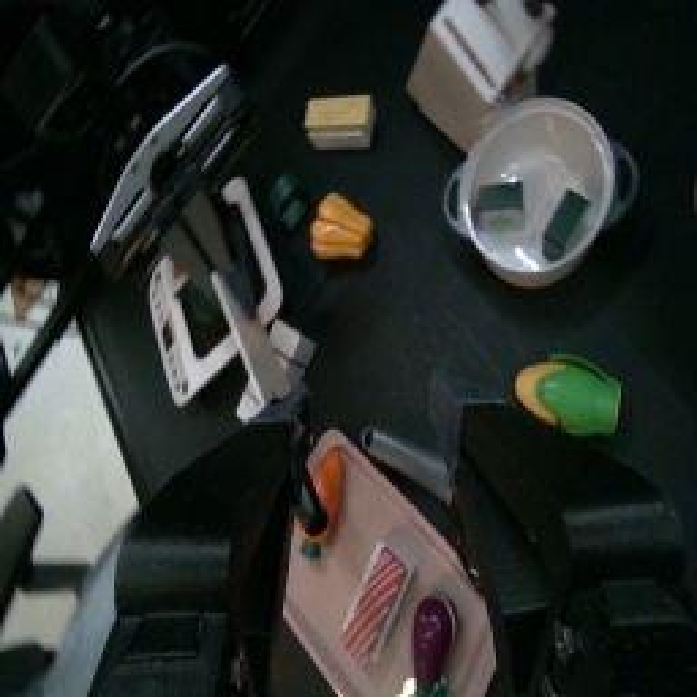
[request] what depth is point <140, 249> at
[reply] 320 mm
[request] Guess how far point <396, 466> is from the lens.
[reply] 365 mm
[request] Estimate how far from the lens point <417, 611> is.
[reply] 341 mm
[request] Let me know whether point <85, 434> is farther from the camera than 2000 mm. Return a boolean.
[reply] False
